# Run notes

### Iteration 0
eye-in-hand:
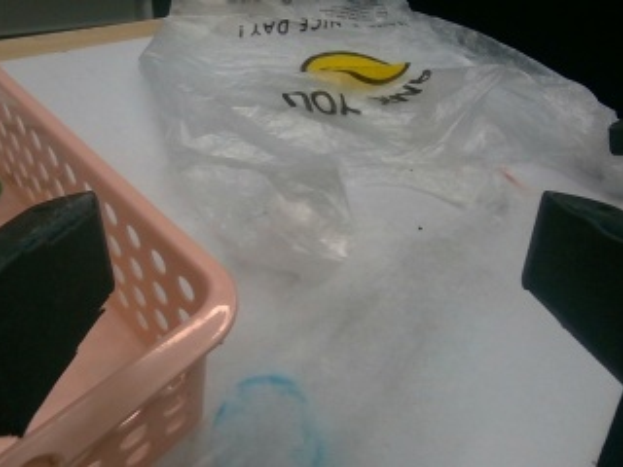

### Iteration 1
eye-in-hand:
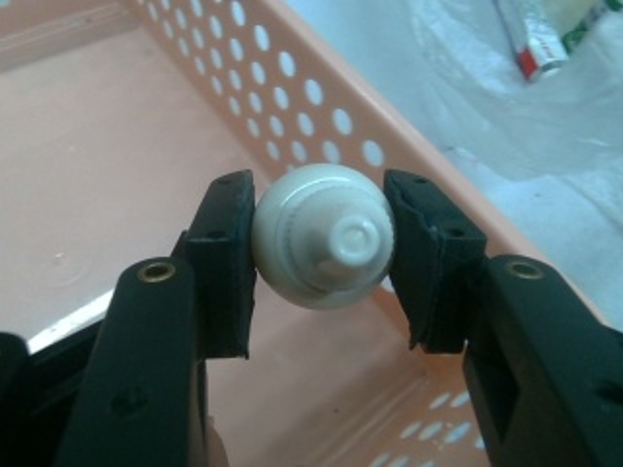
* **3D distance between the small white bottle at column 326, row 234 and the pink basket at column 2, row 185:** 17 centimeters
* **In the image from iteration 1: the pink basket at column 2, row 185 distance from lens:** 18 centimeters
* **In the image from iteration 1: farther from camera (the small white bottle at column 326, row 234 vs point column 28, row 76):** point column 28, row 76
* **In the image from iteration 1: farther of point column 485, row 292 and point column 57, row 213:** point column 57, row 213
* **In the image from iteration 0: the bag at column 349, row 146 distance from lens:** 34 centimeters
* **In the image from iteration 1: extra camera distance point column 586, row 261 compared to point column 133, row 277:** 14 centimeters
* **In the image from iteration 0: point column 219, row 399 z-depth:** 18 centimeters
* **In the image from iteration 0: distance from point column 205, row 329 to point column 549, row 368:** 19 centimeters
